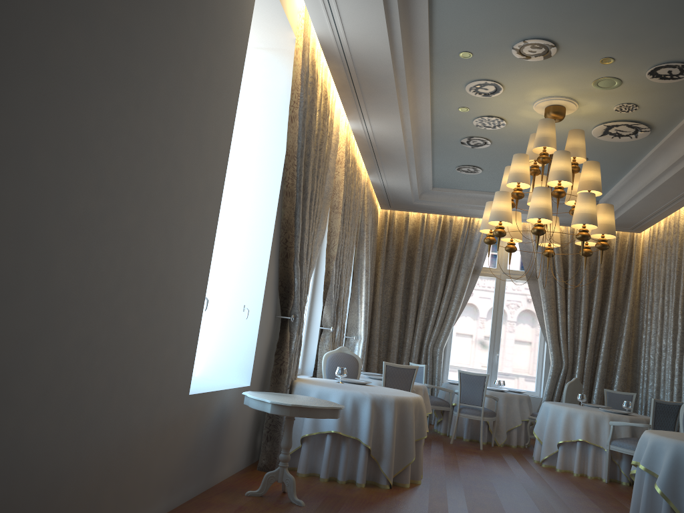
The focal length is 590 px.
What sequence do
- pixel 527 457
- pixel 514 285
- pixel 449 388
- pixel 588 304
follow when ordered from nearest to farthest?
pixel 527 457, pixel 449 388, pixel 588 304, pixel 514 285

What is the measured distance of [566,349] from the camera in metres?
11.0

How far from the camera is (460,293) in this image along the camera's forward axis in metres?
11.4

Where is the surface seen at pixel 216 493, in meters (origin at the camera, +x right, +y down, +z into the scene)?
(-0.96, 1.81, 4.52)

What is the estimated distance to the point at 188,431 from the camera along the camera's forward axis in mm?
4115

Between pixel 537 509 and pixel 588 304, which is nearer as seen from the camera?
pixel 537 509

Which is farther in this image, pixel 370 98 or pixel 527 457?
pixel 527 457

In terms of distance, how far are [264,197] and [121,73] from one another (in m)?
2.85

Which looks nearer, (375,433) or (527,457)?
(375,433)

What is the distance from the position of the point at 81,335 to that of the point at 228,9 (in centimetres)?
244

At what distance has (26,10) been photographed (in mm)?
2207

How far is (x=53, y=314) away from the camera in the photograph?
2.55 metres

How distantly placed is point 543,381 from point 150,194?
31.9 feet

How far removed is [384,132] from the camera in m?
7.80

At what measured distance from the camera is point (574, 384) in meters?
9.43

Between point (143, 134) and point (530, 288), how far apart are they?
9.64 meters

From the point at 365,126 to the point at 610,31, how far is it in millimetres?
3191

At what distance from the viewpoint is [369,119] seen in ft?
24.4

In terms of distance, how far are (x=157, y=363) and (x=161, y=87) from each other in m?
1.60

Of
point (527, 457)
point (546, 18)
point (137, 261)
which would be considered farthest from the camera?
point (527, 457)

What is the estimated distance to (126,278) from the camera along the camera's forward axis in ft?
10.2

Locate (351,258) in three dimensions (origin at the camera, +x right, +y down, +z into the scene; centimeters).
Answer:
(15, 3, 898)

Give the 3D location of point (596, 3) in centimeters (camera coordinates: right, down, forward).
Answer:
(213, -211, 494)
